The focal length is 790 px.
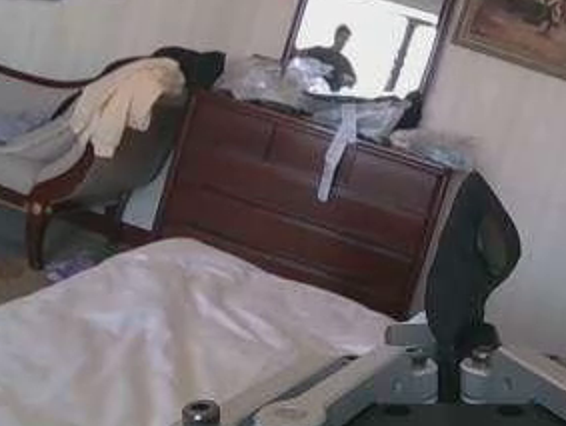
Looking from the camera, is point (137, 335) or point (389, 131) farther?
point (389, 131)

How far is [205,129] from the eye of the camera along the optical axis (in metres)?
3.413

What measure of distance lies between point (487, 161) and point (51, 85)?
2.174 m

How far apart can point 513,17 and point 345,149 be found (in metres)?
1.045

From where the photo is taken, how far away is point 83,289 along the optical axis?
1.477 meters

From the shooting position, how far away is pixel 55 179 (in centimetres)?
330.6

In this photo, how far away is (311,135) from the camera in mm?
3289

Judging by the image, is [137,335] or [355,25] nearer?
[137,335]

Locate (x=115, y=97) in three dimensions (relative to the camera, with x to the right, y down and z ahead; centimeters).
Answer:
(-65.1, -46.2, 318.0)

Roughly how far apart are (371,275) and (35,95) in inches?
74.82

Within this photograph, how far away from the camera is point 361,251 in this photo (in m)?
3.294

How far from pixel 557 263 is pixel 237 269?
7.257ft

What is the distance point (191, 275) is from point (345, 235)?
1649 millimetres

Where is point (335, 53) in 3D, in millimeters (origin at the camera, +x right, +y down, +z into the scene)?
(246, -754, 3647)

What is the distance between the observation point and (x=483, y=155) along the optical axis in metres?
3.593

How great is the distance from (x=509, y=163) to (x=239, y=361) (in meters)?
2.544

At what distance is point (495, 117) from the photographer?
355.9 cm

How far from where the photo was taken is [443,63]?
3.591 metres

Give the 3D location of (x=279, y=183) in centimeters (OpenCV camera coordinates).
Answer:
(-1.0, -13.0, 335.1)

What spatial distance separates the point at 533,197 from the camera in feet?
11.672
